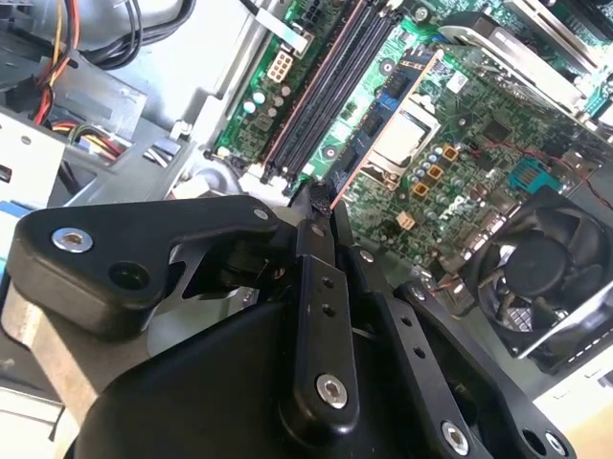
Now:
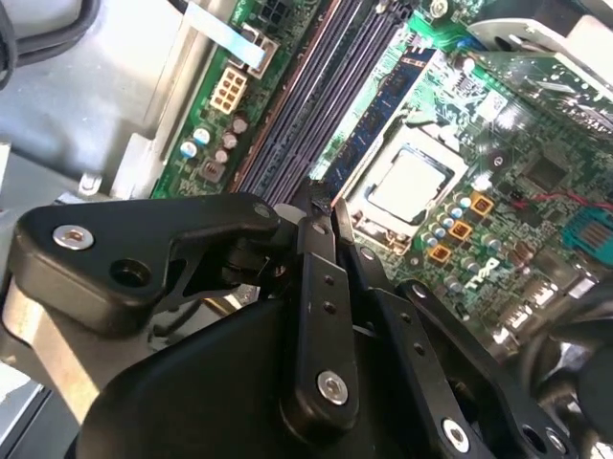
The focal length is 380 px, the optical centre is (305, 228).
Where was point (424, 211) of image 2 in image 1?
[409, 157]
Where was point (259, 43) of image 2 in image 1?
[302, 35]
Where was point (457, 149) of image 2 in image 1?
[433, 112]
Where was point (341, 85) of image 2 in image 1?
[355, 65]
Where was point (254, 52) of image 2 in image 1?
[299, 41]
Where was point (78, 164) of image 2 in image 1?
[165, 118]
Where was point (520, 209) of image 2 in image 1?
[478, 158]
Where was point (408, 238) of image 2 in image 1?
[398, 177]
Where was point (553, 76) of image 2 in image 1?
[485, 61]
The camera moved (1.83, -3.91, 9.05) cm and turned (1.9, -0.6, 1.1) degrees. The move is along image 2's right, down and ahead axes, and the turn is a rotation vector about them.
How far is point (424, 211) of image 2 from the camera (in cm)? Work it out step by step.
In image 1: (409, 157)
Lens distortion: small
Without the rotation = (409, 157) rotated by (-1.9, 0.6, -1.1) degrees = (411, 168)
Parallax in y = 168 - 211 = -43 px
Pixels from centre = 168 - 228 = -60 px
Depth = (focal length × move down - pixels from centre × move ahead) / parallax = (380 × (-3.91) - (-60) × 9.05) / (-43) = (-1485.8 - (-543)) / (-43) = -942.8 / (-43) = 21.9 cm
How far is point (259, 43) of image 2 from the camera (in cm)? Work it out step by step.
In image 1: (302, 35)
Lens distortion: small
Without the rotation = (302, 35) rotated by (-1.9, 0.6, -1.1) degrees = (302, 51)
Parallax in x = 302 - 259 = 43 px
Pixels from centre = 302 - 305 = -3 px
Depth = (focal length × move right - pixels from centre × move ahead) / parallax = (380 × 1.83 - (-3) × 9.05) / 43 = (695.4 - (-27.15)) / 43 = 722.55 / 43 = 16.8 cm
